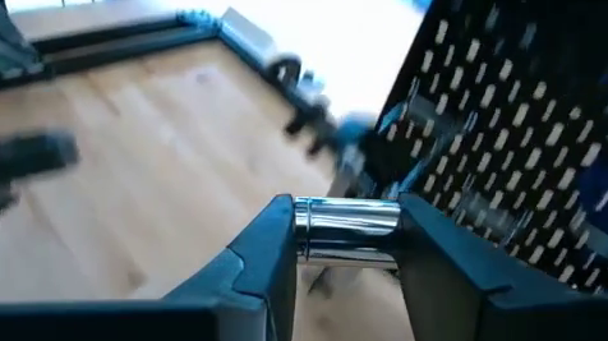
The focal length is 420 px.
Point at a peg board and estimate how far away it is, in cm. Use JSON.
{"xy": [558, 58], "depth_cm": 24.9}
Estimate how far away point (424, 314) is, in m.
0.081
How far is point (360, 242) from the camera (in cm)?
9.6
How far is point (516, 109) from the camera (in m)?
0.277
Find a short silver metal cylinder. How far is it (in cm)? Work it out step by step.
Pixel: (345, 225)
Edge pixels: (345, 266), (347, 199)
Apparent size = sqrt((347 - 345)**2 + (266 - 199)**2) = 67 px
Physical size ~ 1.6 cm
Depth = focal length * physical size / apparent size = 420 * 1.6 / 67 = 10.0 cm
